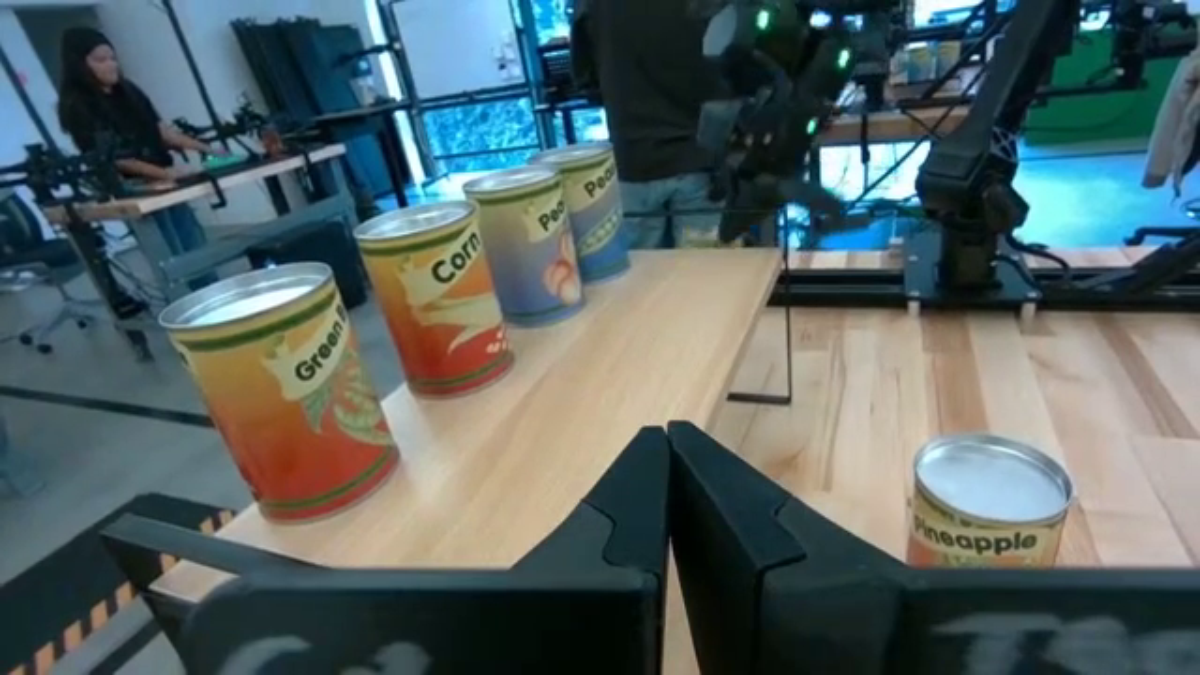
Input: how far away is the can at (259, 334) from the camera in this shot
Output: About 0.233 metres
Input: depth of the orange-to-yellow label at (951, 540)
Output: About 0.294 metres
